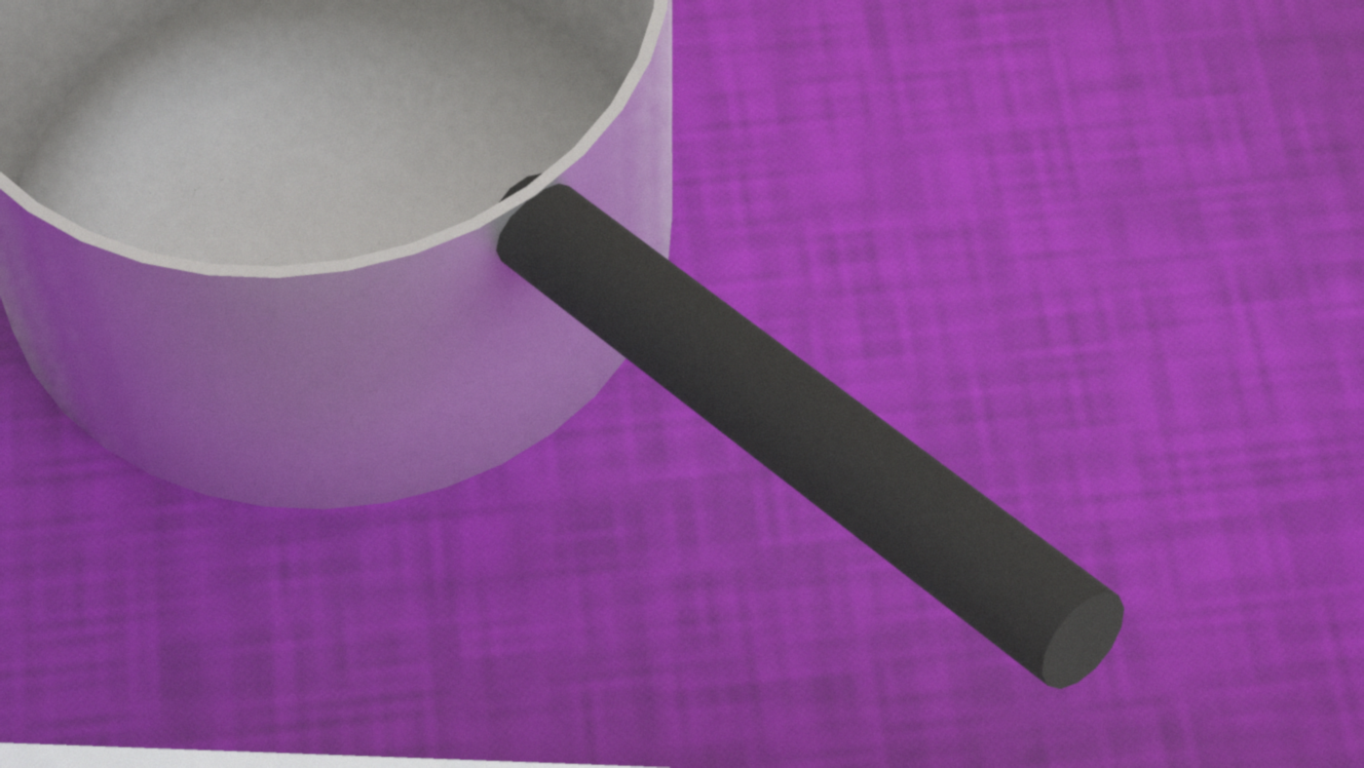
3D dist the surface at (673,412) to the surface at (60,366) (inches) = 5.6
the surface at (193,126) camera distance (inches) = 36.8
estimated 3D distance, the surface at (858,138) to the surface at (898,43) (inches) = 1.3
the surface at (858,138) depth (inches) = 36.7
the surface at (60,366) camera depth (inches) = 34.1
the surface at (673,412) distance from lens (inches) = 34.9
